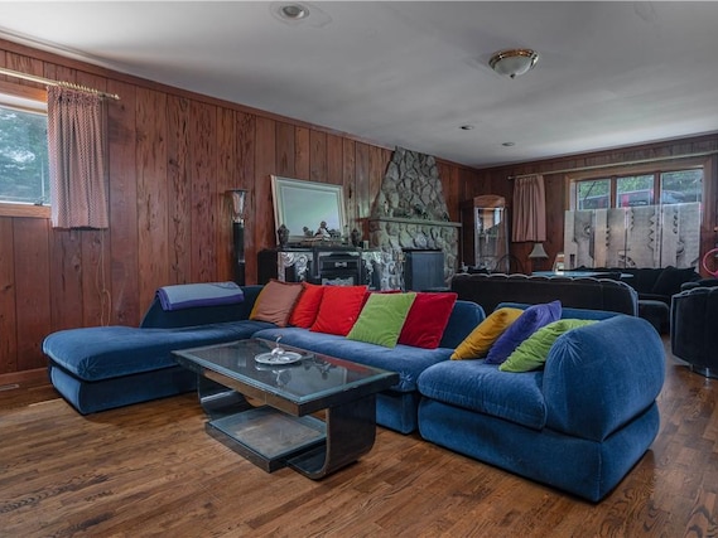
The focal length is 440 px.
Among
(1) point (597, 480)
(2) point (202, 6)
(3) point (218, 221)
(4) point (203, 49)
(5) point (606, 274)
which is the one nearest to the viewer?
(1) point (597, 480)

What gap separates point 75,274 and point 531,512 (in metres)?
3.82

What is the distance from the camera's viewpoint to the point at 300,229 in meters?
5.27

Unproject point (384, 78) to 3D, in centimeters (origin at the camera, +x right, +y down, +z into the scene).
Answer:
(23, -177, 407)

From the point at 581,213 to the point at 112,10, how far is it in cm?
696

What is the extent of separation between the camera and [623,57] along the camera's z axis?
358 cm

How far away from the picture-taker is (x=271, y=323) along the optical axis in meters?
3.81

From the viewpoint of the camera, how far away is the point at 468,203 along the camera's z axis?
798 cm

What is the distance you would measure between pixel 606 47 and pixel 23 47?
14.9 feet

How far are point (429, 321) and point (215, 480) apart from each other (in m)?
1.53

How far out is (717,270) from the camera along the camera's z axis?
19.9ft

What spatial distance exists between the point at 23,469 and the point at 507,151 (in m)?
7.01

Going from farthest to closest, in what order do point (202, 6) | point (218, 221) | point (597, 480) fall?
point (218, 221)
point (202, 6)
point (597, 480)

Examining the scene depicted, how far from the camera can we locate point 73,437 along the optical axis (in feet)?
8.14

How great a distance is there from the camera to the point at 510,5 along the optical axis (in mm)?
2839

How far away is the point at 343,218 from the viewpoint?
584 centimetres

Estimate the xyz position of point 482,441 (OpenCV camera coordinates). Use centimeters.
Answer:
(60, 84, 212)

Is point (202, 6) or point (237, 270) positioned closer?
point (202, 6)

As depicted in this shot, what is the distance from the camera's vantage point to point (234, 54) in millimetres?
3571

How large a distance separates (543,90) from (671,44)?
1.14m

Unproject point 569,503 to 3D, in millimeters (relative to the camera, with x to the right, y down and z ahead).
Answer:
(877, 977, 1821)
